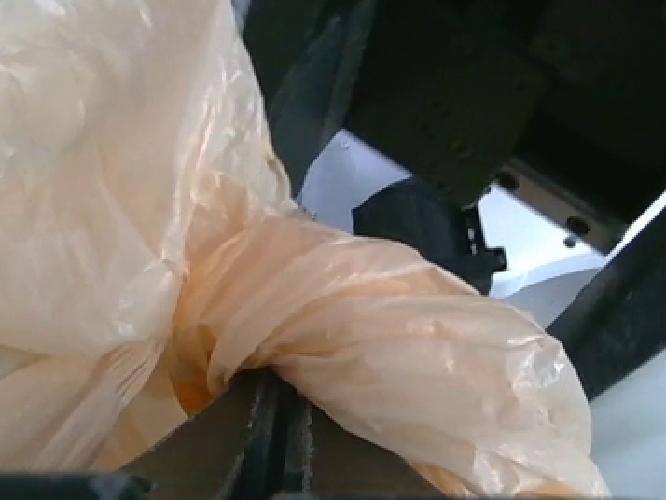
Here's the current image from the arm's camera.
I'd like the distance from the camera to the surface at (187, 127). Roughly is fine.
About 12 centimeters
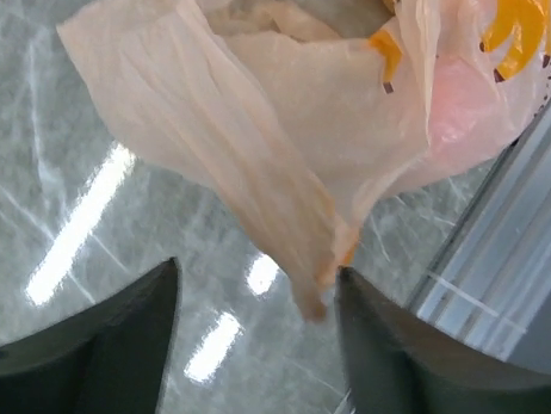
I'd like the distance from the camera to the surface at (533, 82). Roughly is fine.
About 25 centimeters
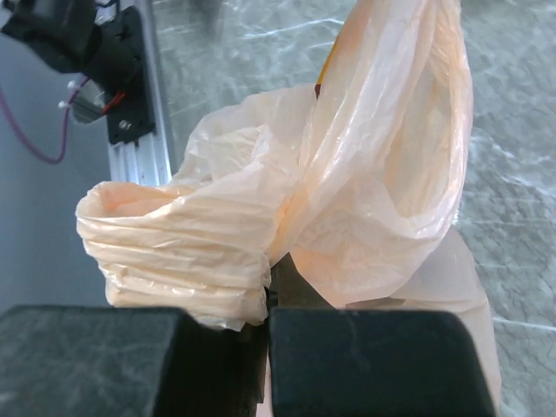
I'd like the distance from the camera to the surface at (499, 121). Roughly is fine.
About 28 centimeters
